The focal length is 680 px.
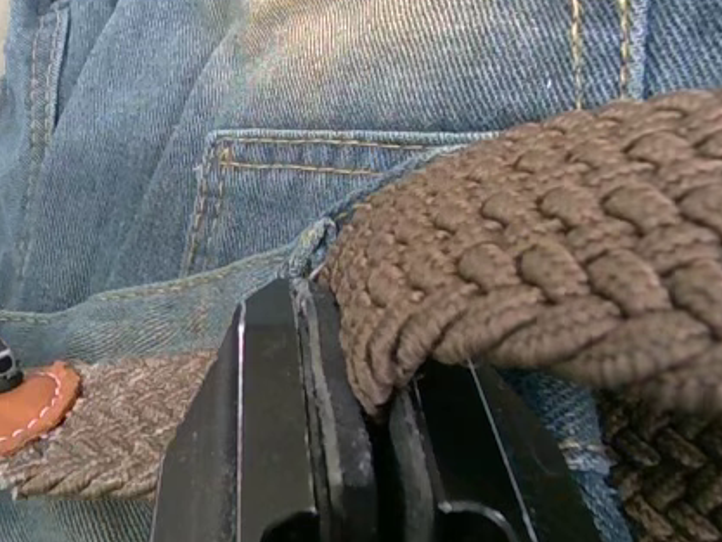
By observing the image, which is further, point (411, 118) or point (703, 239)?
point (411, 118)

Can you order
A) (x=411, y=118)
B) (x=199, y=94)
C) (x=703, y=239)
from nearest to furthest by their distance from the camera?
1. (x=703, y=239)
2. (x=411, y=118)
3. (x=199, y=94)

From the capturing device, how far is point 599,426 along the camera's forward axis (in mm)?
82

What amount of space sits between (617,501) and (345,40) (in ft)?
0.283

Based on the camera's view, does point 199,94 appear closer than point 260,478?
No

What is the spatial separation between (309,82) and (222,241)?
35 mm

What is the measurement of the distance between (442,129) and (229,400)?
0.060 m

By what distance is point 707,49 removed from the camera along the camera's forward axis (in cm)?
9.1

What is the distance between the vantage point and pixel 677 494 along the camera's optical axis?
0.261 ft

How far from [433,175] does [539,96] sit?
2.7 cm

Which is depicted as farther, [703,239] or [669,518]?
[669,518]

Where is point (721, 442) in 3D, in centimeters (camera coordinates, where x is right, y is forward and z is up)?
(3.9, 7.9, -1.9)

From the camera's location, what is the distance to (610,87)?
3.71 inches

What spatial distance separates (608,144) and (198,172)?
9.0 cm

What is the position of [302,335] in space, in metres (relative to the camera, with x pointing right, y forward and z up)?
(-0.006, 0.072, -0.007)

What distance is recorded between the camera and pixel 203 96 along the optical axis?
0.475ft

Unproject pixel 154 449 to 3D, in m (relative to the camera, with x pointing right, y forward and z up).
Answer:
(-0.029, 0.094, -0.025)

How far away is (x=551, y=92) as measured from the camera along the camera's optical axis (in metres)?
0.098

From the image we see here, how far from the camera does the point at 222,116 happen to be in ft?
0.452

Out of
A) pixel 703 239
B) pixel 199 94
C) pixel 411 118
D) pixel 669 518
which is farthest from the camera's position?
pixel 199 94

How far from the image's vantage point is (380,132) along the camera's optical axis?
4.44 inches

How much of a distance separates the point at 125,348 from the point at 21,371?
0.063ft

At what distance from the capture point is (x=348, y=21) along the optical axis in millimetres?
123
